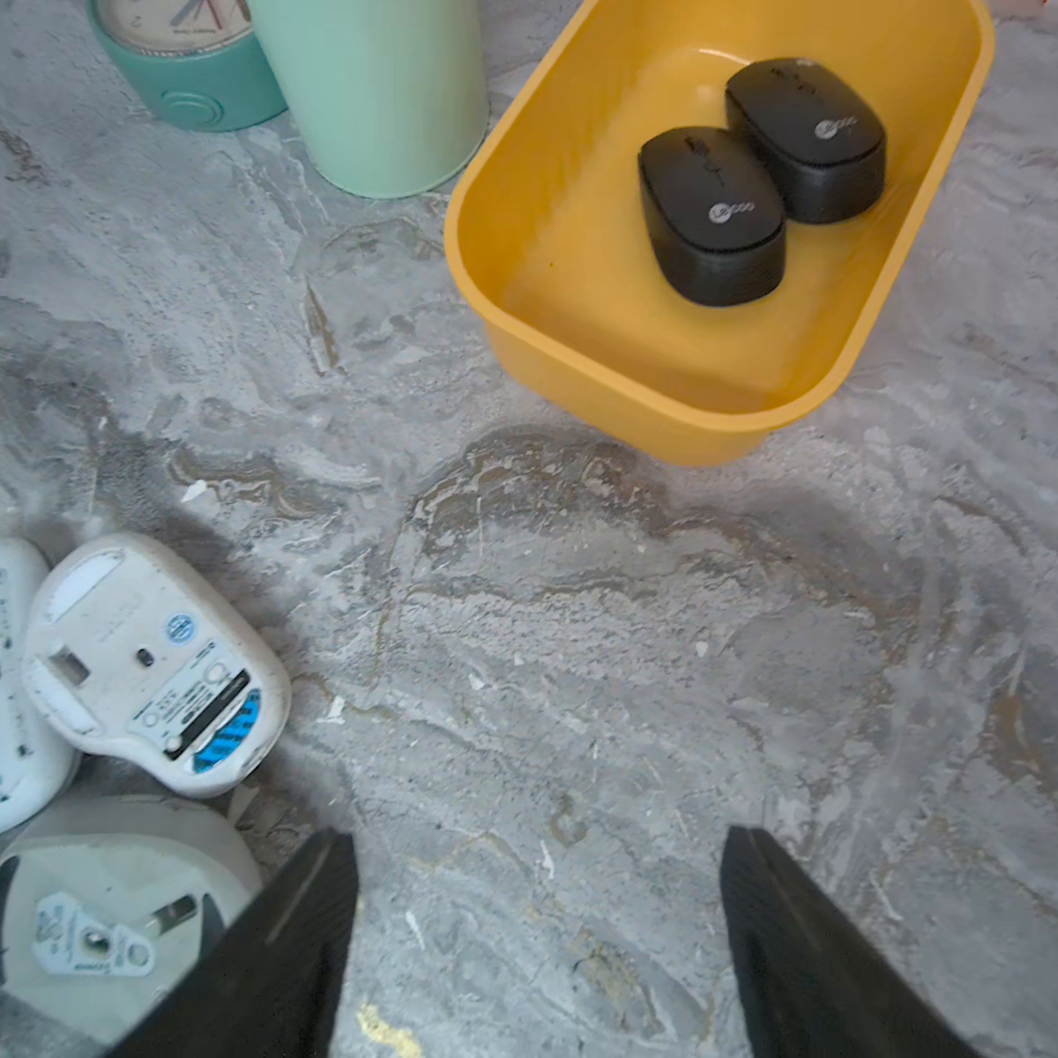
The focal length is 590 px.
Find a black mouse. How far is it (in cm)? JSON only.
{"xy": [710, 196], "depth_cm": 27.3}
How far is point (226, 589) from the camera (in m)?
0.262
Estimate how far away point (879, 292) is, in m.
0.218
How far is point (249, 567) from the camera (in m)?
0.265
